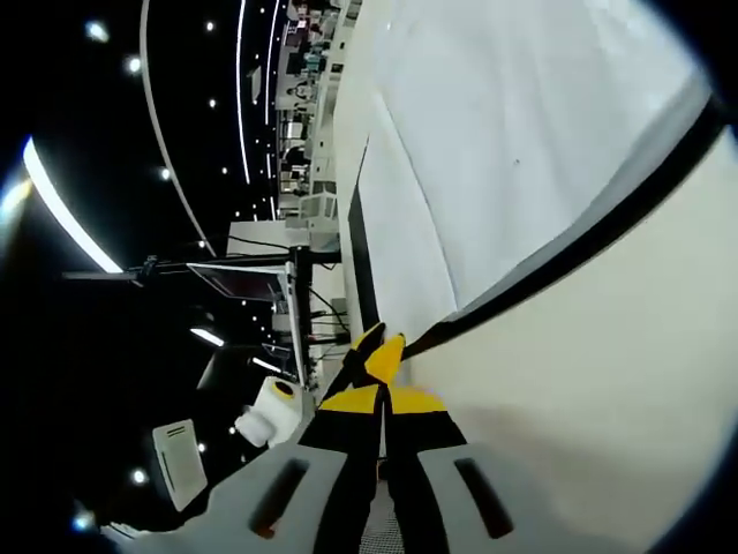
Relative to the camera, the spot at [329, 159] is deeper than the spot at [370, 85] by 211 centimetres.
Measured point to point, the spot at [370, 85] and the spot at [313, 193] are 297 centimetres apart.
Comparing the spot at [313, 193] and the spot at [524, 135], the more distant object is the spot at [313, 193].
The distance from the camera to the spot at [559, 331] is 8 centimetres.
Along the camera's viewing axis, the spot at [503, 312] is 11 centimetres out.
